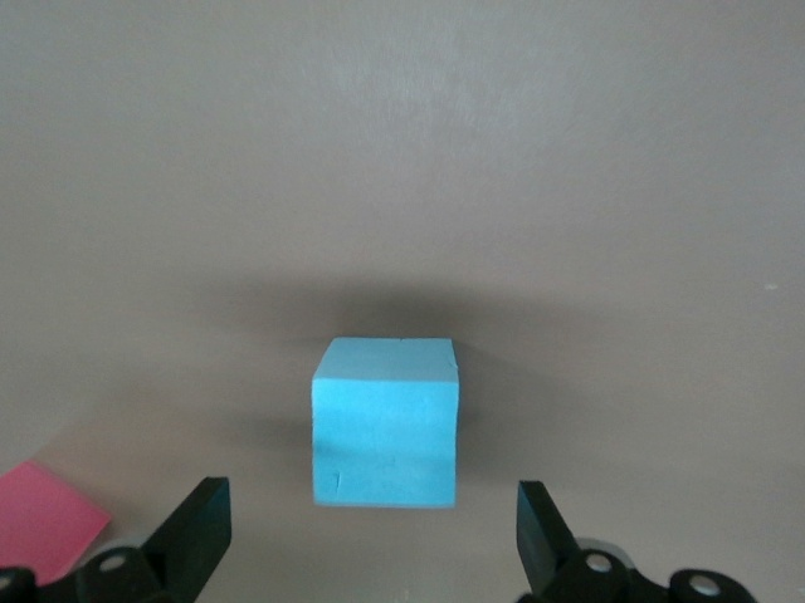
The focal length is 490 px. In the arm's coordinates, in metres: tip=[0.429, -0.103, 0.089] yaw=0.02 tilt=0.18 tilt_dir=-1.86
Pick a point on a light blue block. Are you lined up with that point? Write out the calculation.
Light blue block: pixel (384, 392)
Where the gripper would land: (387, 429)
Error right in the picture ≈ -0.001 m
Error up in the picture ≈ 0.017 m
Picture right, in the arm's axes = (cos(yaw), sin(yaw)) = (cos(0.02), sin(0.02)) = (1.000, 0.020)
Picture up, in the arm's axes = (-sin(yaw), cos(yaw)) = (-0.020, 1.000)
Move = error right * picture right + error up * picture up = -0.001 * (1.000, 0.020) + 0.017 * (-0.020, 1.000) = (-0.001, 0.017) m
New position = tip + move = (0.429, -0.103) + (-0.001, 0.017) = (0.428, -0.086) m
Length of the move = sqrt((-0.001)^2 + 0.017^2) = 0.017 m
Lined up (within 0.02 m)? 0.017 < 0.02, so yes
